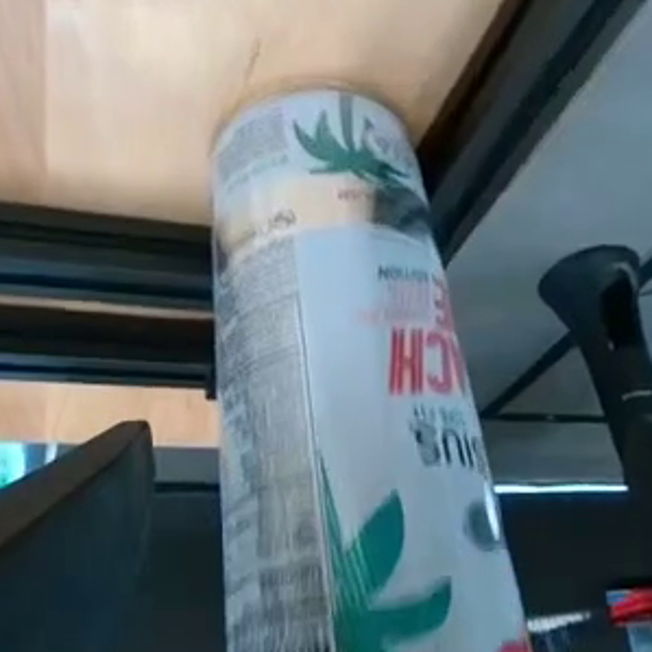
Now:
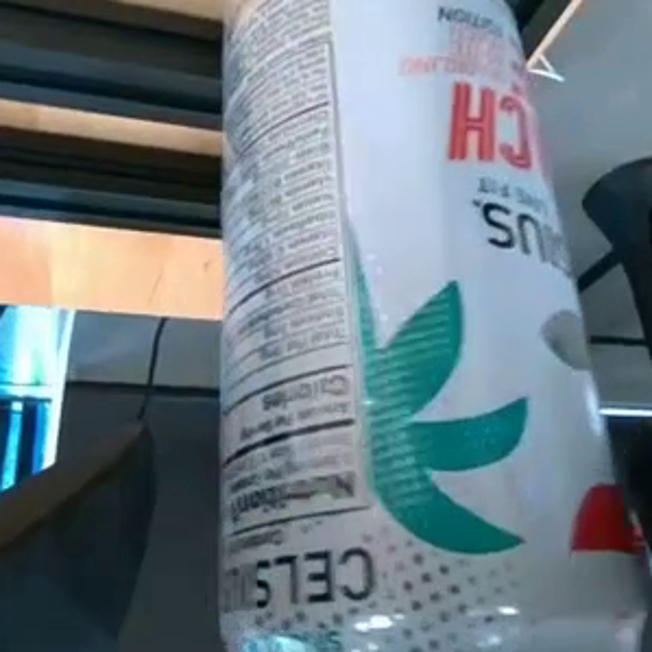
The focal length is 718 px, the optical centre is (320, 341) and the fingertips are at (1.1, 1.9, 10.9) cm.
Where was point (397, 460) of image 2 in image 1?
[360, 637]
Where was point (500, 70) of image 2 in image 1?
[426, 310]
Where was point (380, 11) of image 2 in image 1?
[336, 273]
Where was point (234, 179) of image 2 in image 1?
[229, 396]
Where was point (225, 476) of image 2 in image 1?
[231, 638]
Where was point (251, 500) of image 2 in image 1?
out of view
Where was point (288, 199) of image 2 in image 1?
[272, 424]
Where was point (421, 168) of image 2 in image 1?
[369, 402]
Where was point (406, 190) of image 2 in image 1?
[358, 421]
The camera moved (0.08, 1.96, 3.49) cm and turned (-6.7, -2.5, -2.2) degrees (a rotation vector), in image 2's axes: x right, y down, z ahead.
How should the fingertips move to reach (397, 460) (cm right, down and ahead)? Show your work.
In image 1: (360, 637)
Lens distortion: small
Corrected for the turn = (360, 637) rotated by (6.7, 2.5, 2.2) degrees = (380, 545)
Disparity in y = 545 - 460 = 85 px
Pixels from centre = 545 - 341 = 204 px
Depth = (focal length · move down - pixels from centre · move ahead) / disparity = (718 · 1.96 - 204 · 3.49) / 85 = (1407.28 - 711.96) / 85 = 695.32 / 85 = 8.2 cm
Right of the camera = (x - centre x) · depth / focal length = (397 - 320) · 8.2 / 718 = 0.9 cm
Down from the camera = (y - centre y) · depth / focal length = (460 - 341) · 8.2 / 718 = 1.4 cm
Offset = (right, down, depth) - fingertips = (0.9, 1.4, 8.2) - (1.1, 1.9, 10.9) = (-0.2, -0.5, -2.7) cm
Between the fingers? maybe
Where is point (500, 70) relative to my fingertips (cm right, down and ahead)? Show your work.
In image 1: (426, 310)
Lens distortion: small
Corrected for the turn = (426, 310) rotated by (6.7, 2.5, 2.2) degrees = (462, 229)
Disparity in y = 229 - 70 = 159 px
Pixels from centre = 229 - 341 = -112 px
Depth = (focal length · move down - pixels from centre · move ahead) / disparity = (718 · 1.96 - (-112) · 3.49) / 159 = (1407.28 - (-390.88)) / 159 = 1798.16 / 159 = 11.3 cm
Right of the camera = (x - centre x) · depth / focal length = (500 - 320) · 11.3 / 718 = 2.8 cm
Down from the camera = (y - centre y) · depth / focal length = (70 - 341) · 11.3 / 718 = -4.3 cm
Offset = (right, down, depth) - fingertips = (2.8, -4.3, 11.3) - (1.1, 1.9, 10.9) = (1.7, -6.2, 0.4) cm
Between the fingers? no
